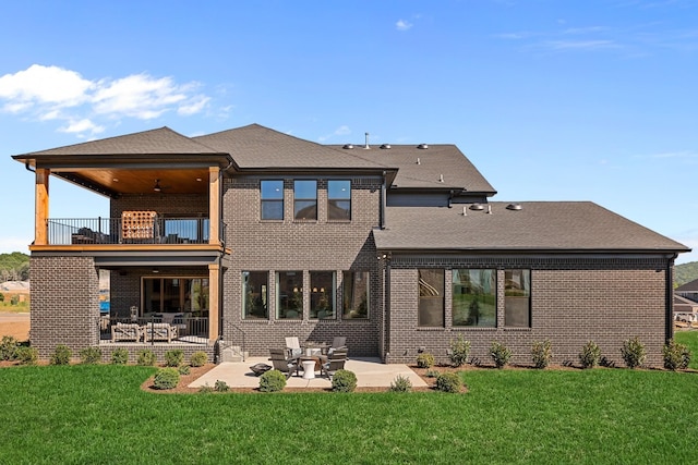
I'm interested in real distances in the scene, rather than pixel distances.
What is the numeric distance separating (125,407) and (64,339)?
24.8ft

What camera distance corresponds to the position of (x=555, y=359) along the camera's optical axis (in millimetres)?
19016

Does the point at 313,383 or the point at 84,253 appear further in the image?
the point at 84,253

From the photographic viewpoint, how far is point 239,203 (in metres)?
21.0

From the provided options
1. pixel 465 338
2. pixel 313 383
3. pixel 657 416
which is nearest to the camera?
pixel 657 416

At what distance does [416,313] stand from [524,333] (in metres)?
3.42

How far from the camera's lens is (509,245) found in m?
18.9

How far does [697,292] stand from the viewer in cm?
5869

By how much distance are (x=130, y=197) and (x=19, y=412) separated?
40.7 ft

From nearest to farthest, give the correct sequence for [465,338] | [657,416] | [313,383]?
[657,416], [313,383], [465,338]

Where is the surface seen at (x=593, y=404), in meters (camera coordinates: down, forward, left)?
(3.72, 13.33, -5.29)

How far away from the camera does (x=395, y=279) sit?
19.1m

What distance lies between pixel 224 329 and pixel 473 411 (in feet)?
34.4

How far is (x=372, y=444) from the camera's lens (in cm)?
1044

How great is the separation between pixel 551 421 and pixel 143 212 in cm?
1445

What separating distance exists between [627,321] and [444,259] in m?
6.04

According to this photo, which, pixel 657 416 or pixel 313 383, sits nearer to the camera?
pixel 657 416

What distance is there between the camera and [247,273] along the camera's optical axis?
69.0ft

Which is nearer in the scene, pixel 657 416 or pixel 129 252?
pixel 657 416

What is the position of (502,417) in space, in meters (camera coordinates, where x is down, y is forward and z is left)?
(3.65, 12.15, -3.02)

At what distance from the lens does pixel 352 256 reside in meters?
21.0

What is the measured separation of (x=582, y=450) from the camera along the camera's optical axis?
1034 cm

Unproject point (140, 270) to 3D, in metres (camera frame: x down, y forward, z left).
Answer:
(1.43, 23.08, 7.82)
